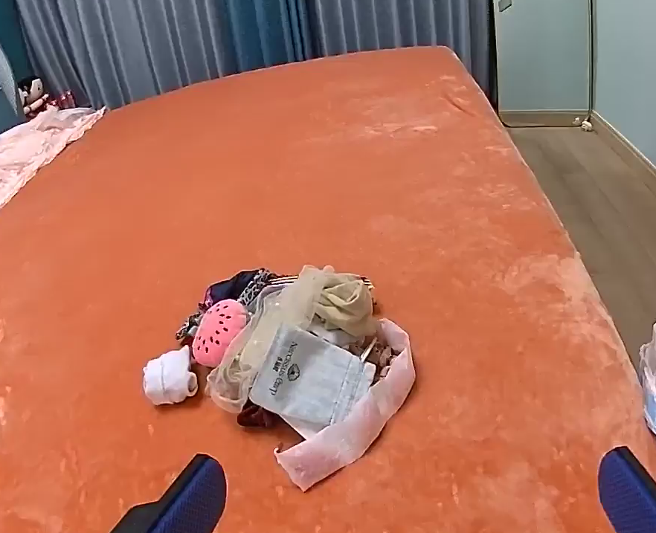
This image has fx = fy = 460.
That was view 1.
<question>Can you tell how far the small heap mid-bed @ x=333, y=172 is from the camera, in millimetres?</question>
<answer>788</answer>
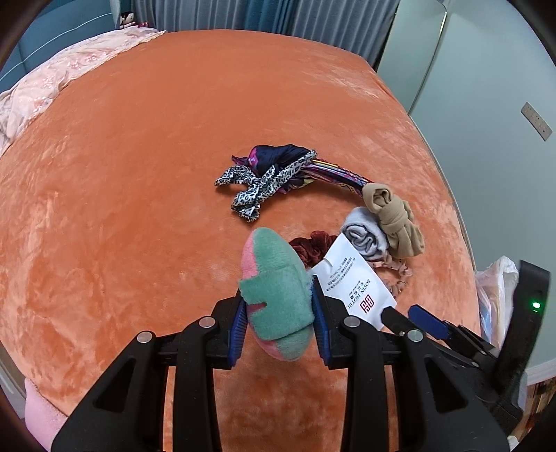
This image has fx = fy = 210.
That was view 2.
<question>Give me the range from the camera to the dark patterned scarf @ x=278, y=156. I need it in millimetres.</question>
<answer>254</answer>
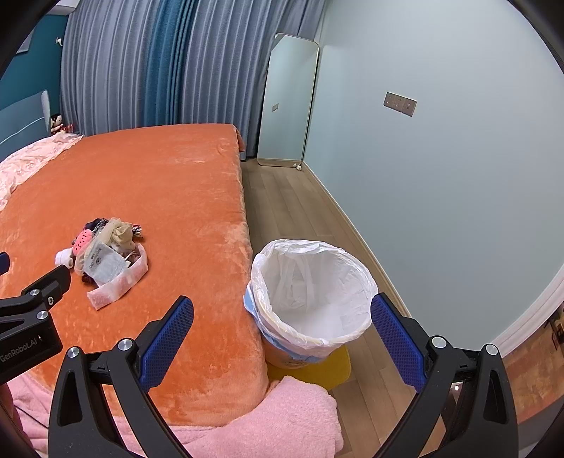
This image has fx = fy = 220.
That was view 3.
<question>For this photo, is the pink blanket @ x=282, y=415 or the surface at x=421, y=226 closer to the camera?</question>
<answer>pink blanket @ x=282, y=415</answer>
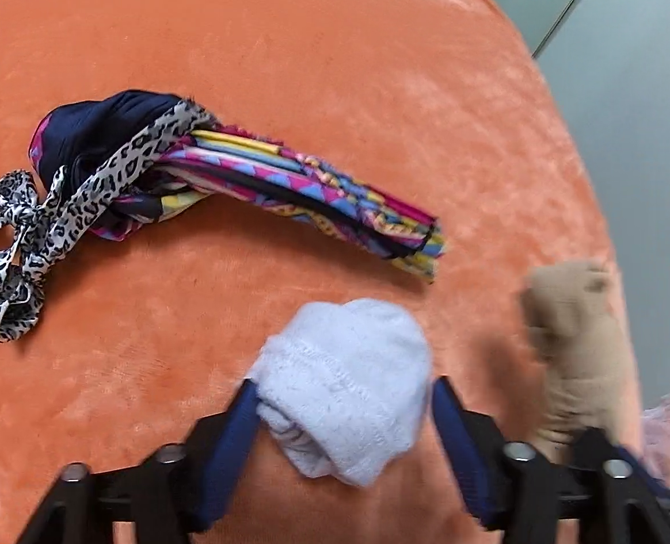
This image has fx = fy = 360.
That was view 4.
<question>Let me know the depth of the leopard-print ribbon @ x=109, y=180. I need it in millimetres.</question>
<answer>113</answer>
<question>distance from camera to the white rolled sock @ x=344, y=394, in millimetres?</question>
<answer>103</answer>
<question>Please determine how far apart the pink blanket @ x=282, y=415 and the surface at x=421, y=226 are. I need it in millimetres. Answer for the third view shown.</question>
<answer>983</answer>
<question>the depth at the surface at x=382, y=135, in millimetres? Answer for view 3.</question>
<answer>1101</answer>
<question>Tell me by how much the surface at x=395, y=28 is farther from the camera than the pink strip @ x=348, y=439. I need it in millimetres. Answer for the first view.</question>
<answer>1562</answer>
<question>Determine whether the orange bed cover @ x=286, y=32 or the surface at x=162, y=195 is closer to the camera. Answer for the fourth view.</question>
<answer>surface at x=162, y=195</answer>
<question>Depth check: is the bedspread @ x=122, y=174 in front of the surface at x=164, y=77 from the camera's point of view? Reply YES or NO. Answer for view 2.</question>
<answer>YES</answer>
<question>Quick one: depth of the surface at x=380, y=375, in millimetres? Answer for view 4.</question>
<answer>111</answer>
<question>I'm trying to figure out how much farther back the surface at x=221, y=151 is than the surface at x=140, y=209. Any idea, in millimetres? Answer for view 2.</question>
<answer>72</answer>
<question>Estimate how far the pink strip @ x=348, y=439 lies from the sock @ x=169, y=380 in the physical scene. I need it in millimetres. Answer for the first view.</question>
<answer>197</answer>
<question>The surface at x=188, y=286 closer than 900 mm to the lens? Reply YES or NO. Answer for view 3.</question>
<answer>YES</answer>
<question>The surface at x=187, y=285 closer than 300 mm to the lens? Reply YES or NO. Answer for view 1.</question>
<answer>NO</answer>
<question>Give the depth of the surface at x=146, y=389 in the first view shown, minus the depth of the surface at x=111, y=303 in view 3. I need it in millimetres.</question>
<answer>122</answer>
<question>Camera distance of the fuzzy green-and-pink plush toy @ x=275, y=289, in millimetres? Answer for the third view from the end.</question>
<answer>93</answer>
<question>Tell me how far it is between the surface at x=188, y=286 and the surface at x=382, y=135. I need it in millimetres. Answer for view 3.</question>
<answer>1257</answer>
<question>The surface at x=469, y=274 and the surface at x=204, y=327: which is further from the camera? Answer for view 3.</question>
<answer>surface at x=469, y=274</answer>
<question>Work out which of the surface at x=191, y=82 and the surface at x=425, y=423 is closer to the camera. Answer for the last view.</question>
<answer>surface at x=425, y=423</answer>
